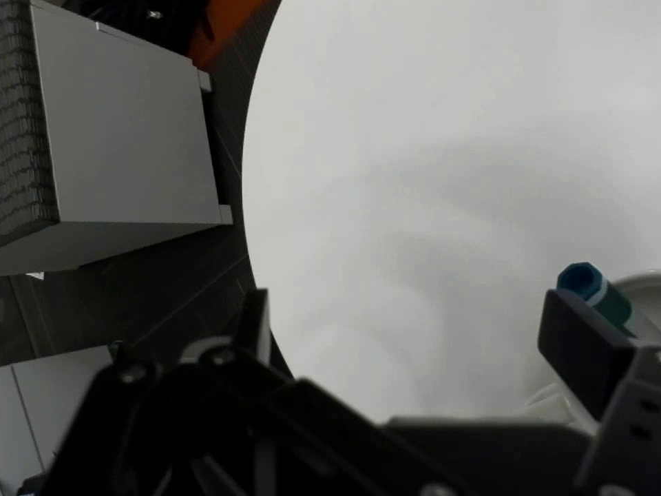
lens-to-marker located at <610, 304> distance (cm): 23
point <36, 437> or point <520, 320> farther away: point <36, 437>
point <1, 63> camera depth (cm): 94
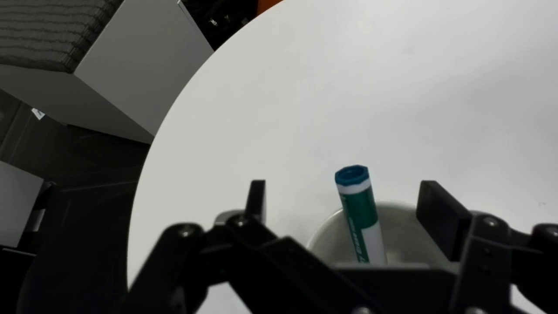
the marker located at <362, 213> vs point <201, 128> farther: point <201, 128>
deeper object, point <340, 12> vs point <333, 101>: point <340, 12>
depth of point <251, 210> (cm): 13
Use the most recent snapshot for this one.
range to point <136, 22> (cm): 98
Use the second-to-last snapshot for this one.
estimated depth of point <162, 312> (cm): 150
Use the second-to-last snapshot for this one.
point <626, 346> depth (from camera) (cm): 13
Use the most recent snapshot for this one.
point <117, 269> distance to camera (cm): 64
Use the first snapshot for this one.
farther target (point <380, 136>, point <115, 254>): point <115, 254>
